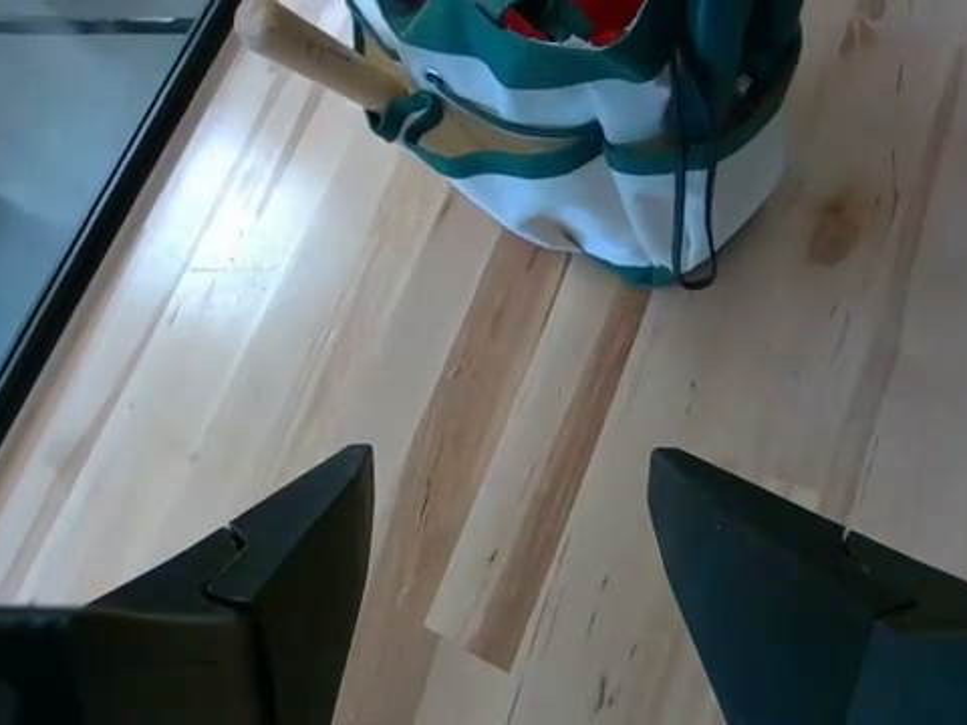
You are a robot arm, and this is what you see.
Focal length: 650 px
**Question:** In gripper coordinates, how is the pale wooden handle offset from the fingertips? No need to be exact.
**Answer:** You'd move 3 inches to the left, 3 inches up and 5 inches forward.

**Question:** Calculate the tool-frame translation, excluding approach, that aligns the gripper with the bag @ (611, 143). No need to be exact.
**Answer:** The alignment correction needed for the bag @ (611, 143) in the gripper frame is 2 inches to the right and 2 inches up.

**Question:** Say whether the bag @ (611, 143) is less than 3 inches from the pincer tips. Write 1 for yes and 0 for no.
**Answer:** 0

